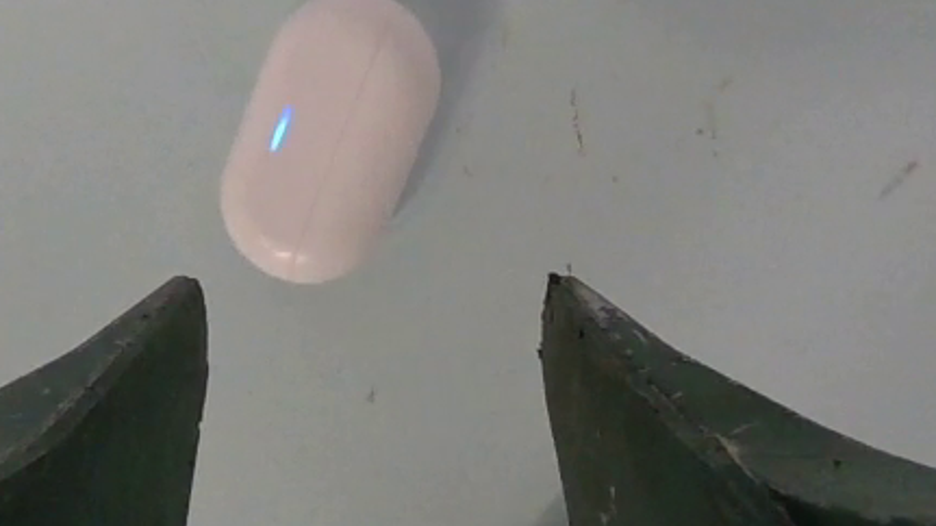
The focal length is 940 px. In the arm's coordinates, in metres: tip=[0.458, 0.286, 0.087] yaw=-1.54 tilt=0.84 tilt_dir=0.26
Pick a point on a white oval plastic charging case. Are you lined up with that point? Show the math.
White oval plastic charging case: at (346, 85)
Going straight down, the gripper lands at: (451, 237)
Gap right in the picture ≈ -0.024 m
Gap up in the picture ≈ 0.036 m
Picture right, in the arm's axes = (cos(yaw), sin(yaw)) = (cos(-1.54), sin(-1.54)) = (0.031, -1.000)
Picture up, in the arm's axes = (-sin(yaw), cos(yaw)) = (1.000, 0.031)
Move = gap right · picture right + gap up · picture up = -0.024 · (0.031, -1.000) + 0.036 · (1.000, 0.031) = (0.035, 0.025) m
Target = tip + move = (0.458, 0.286) + (0.035, 0.025) = (0.493, 0.311) m
Length of the move = √(0.035² + 0.025²) = 0.043 m
Lined up (within 0.02 m)? 0.043 ≥ 0.02, so no
